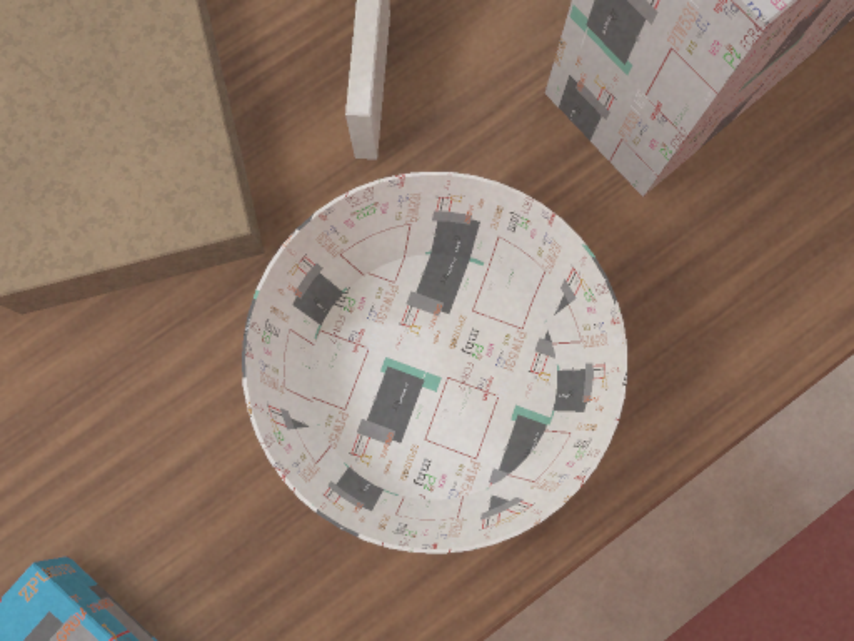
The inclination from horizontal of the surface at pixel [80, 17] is 0°.
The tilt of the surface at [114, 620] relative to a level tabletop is 90°.
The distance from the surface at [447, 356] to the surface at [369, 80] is 11.3 centimeters.
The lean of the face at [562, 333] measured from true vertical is 18°.
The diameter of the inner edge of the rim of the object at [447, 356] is 13.2 centimeters.
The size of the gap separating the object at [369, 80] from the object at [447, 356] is 3.2 centimeters.
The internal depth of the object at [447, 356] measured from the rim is 5.0 centimeters.
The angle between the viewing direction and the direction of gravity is 11°.
